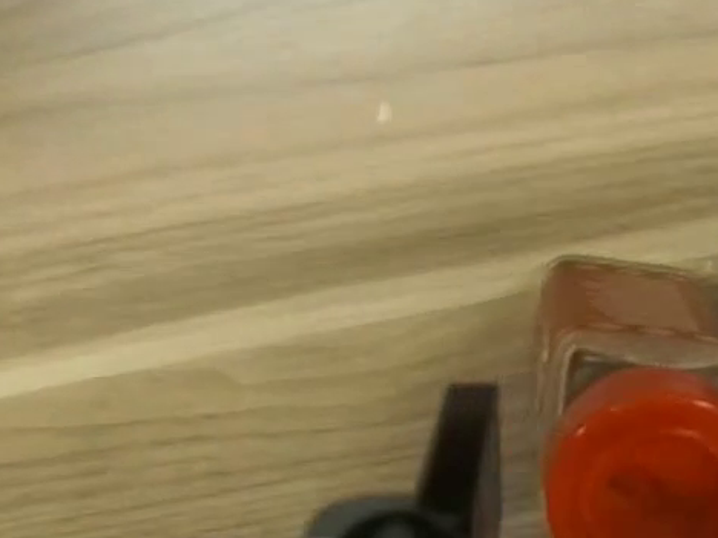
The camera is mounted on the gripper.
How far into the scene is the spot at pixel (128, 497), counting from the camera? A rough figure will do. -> Roughly 14 inches.
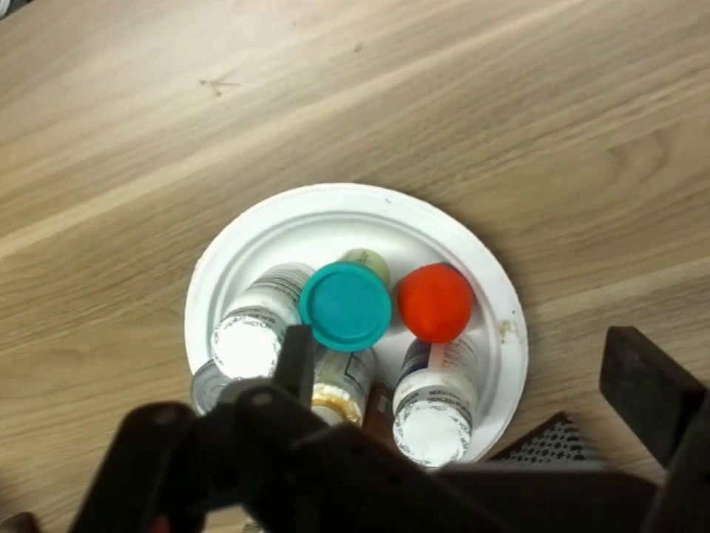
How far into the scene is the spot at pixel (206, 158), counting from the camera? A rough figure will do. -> Roughly 13 inches.
